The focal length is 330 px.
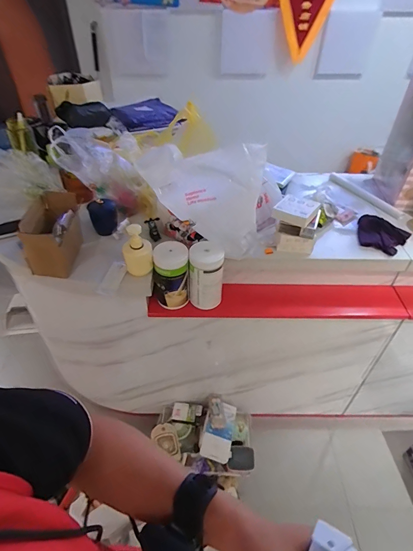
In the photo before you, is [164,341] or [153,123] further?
[153,123]

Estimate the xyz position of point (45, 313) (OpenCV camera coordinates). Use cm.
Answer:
(-51.6, 12.2, 106.8)

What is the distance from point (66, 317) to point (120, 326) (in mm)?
179

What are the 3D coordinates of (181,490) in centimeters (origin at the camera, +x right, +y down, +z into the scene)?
(-2.6, 21.9, 34.0)

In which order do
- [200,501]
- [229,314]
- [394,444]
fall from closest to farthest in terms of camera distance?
[200,501] → [229,314] → [394,444]

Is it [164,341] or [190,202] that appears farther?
[164,341]

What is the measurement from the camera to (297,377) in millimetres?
1262

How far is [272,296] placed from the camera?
1034 millimetres

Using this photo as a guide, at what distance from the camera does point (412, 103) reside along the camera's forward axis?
1.190m

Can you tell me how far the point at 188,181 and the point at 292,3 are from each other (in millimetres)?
2255

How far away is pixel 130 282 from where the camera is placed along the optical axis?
85.1 cm

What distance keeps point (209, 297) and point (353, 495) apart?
1.093 metres

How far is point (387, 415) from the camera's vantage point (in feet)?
4.999

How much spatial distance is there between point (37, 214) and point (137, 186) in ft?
0.913

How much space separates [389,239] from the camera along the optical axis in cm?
106.0

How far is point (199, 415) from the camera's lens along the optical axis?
4.323 ft

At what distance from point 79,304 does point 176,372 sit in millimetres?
436

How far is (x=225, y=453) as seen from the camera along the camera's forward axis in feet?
3.877

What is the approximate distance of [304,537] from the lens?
0.916 ft

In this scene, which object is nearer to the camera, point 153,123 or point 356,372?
point 356,372

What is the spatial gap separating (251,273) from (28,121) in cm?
85.7

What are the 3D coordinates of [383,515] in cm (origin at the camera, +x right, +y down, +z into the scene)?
(69.7, 94.1, 131.1)

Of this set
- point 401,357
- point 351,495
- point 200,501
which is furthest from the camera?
point 351,495
